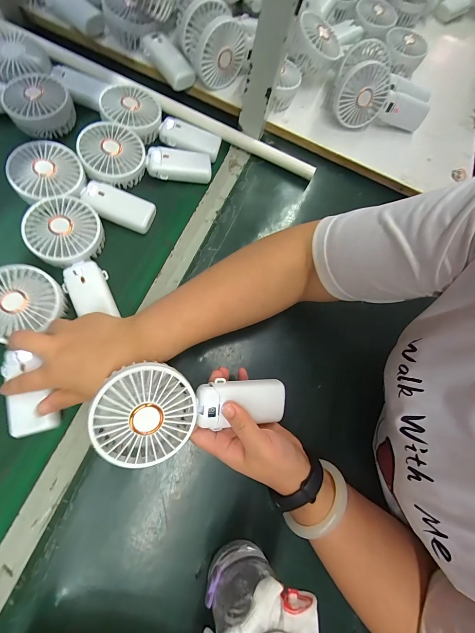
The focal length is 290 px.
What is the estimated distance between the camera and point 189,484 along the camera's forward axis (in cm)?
32.1

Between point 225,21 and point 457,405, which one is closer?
point 457,405

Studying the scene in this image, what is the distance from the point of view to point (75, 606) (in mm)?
272

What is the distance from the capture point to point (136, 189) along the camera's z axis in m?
0.435

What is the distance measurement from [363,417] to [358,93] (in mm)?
512

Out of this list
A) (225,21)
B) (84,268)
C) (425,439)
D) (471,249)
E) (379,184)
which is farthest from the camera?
(379,184)

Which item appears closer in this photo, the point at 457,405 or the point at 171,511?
the point at 457,405

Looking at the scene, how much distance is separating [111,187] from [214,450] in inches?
14.13

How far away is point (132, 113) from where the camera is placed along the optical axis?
0.424 m

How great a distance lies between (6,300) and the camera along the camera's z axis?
0.312 m

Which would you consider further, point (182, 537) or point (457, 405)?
point (182, 537)

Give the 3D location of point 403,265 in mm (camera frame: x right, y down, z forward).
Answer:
(145, -44, 250)

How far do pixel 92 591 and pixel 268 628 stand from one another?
0.189 meters

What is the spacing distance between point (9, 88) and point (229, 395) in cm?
51.0

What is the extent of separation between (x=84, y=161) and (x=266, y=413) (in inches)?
15.63

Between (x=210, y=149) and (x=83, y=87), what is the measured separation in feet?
0.696

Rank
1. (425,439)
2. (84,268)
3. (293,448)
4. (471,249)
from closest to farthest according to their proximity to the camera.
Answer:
(471,249) → (425,439) → (293,448) → (84,268)

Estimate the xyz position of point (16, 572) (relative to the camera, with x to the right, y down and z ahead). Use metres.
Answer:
(-0.209, 0.243, 0.272)

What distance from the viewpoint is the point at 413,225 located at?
0.236 m

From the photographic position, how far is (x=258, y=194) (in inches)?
18.00

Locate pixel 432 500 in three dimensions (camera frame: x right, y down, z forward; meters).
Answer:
(0.151, 0.142, 0.222)

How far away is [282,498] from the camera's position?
279mm

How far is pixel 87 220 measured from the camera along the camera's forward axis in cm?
36.3
